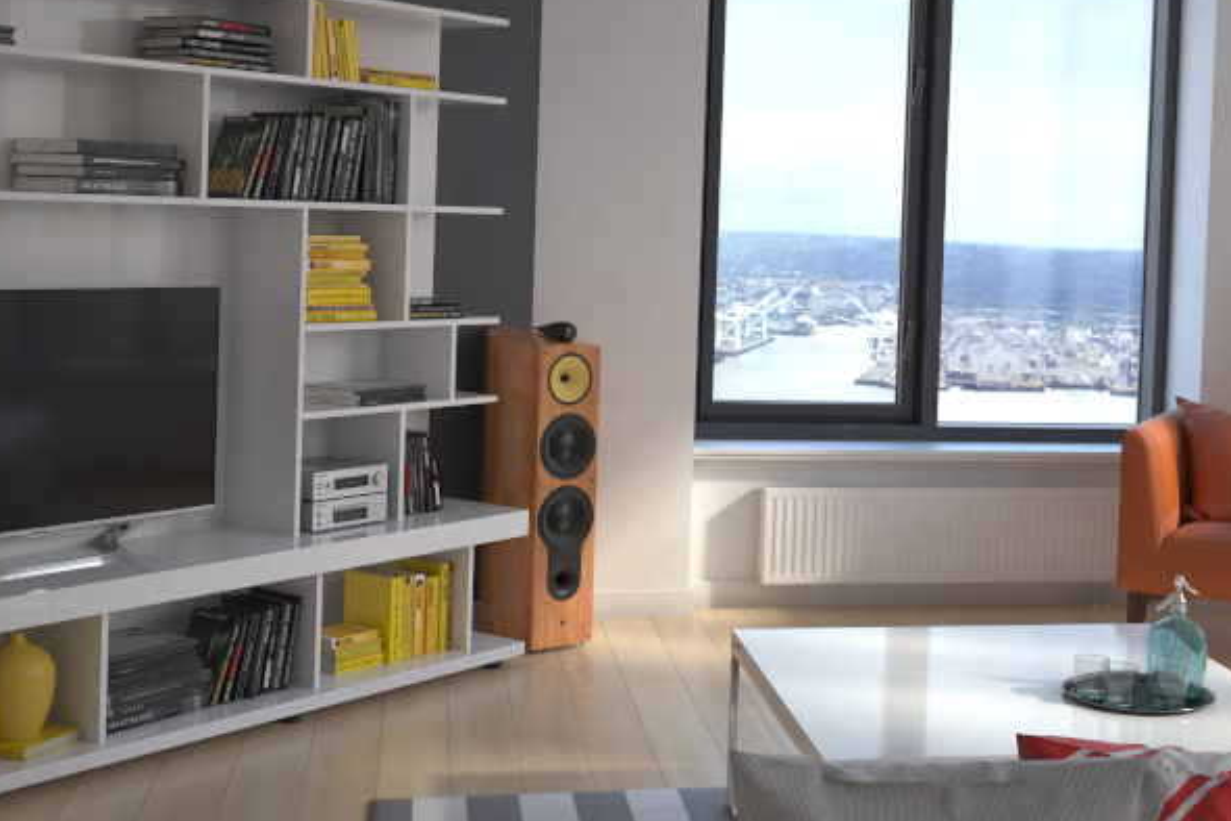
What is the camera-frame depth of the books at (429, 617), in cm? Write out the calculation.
Edges: (431, 573), (430, 651)
Real span across the view ≈ 24.2 cm
Apparent span = √((431 − 430)² + (651 − 573)²) = 78 px
Focal length ≈ 1850 px
Distance from the camera = focal length × real span / apparent span = 1850 × 24.2 / 78 = 574.0 cm
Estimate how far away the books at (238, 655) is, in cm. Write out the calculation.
Edges: (235, 597), (238, 699)
Real span across the view ≈ 28.3 cm
Apparent span = √((238 − 235)² + (699 − 597)²) = 102 px
Distance from the camera = focal length × real span / apparent span = 1850 × 28.3 / 102 = 513.3 cm
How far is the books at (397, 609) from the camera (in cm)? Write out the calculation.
Edges: (389, 566), (398, 661)
Real span across the view ≈ 29.2 cm
Apparent span = √((398 − 389)² + (661 − 566)²) = 95 px
Distance from the camera = focal length × real span / apparent span = 1850 × 29.2 / 95 = 568.6 cm
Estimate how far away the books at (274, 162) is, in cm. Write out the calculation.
Edges: (284, 114), (267, 199)
Real span across the view ≈ 24.5 cm
Apparent span = √((284 − 267)² + (199 − 114)²) = 87 px
Distance from the camera = focal length × real span / apparent span = 1850 × 24.5 / 87 = 521.0 cm
